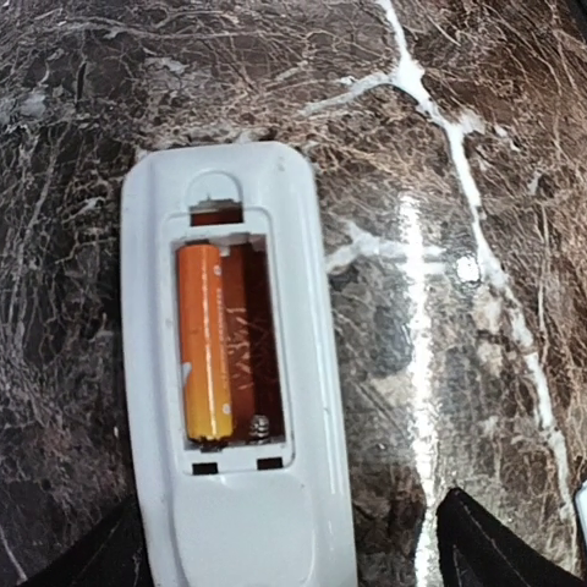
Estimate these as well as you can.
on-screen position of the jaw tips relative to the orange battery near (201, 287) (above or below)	below
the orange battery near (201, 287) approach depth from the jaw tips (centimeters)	2.1
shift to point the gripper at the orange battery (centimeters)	2.1 left / 5.2 up
